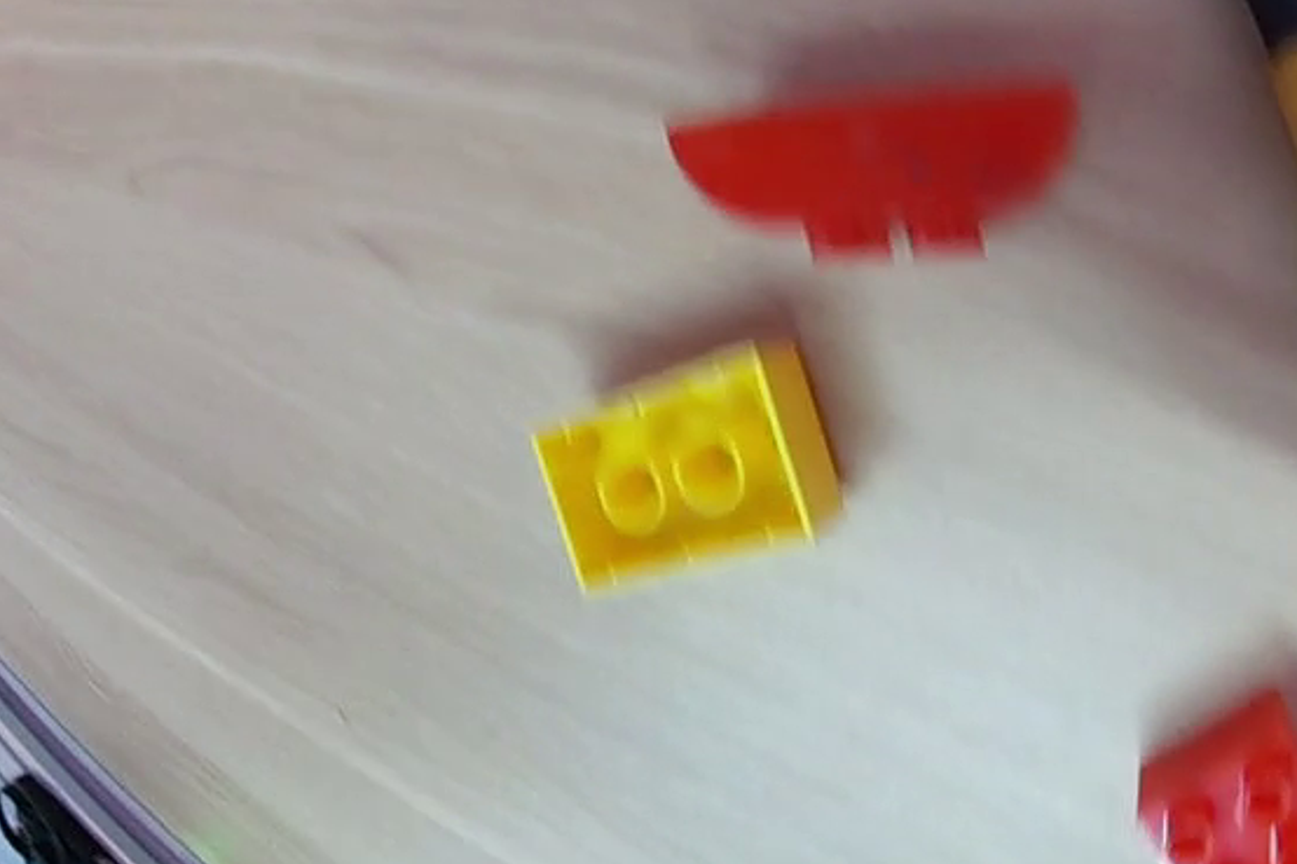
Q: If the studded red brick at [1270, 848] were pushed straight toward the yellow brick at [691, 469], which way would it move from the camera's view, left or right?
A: left
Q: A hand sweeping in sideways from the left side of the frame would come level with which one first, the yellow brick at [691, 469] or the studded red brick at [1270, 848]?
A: the yellow brick
